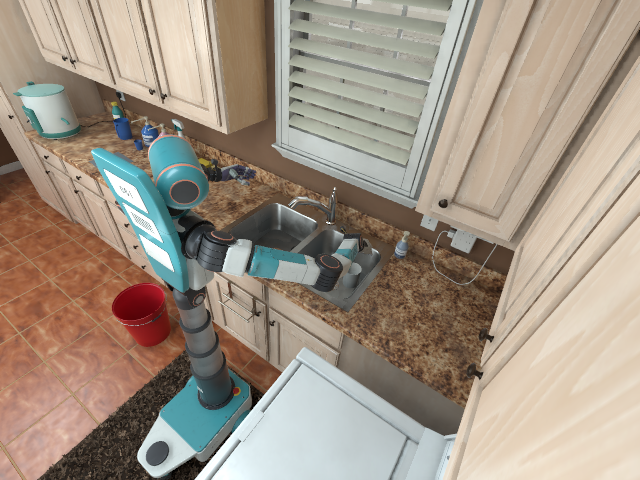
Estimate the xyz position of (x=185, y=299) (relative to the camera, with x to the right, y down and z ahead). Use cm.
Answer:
(-48.7, 21.5, 116.9)

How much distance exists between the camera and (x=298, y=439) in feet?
3.248

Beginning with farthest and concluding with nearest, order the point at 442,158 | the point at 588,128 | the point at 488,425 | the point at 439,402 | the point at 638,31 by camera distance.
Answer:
the point at 439,402
the point at 442,158
the point at 588,128
the point at 638,31
the point at 488,425

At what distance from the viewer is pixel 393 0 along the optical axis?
1131 millimetres

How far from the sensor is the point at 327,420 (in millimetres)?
1037

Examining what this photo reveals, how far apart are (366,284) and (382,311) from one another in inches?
6.10

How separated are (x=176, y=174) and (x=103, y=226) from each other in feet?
7.023

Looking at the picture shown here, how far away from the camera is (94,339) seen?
2166 mm

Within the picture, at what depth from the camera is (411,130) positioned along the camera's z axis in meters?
1.332

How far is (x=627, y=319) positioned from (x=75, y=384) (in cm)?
253.2

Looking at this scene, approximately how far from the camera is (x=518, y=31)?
781 mm

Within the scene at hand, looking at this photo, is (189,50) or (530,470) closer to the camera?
(530,470)

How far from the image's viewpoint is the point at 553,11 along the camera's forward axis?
0.731 metres

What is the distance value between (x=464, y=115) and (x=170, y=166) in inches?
33.12

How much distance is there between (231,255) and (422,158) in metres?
0.917

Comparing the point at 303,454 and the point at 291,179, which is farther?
the point at 291,179

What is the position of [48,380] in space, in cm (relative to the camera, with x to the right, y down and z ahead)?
(-163.5, 84.6, 194.5)

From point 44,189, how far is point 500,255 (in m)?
3.687

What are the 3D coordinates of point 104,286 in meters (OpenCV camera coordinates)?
(-1.670, 0.360, 2.503)

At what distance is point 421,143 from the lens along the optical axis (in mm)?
1344

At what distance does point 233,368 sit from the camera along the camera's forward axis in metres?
2.086

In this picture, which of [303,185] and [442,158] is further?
[303,185]

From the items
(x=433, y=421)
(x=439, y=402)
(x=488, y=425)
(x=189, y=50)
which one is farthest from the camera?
(x=189, y=50)
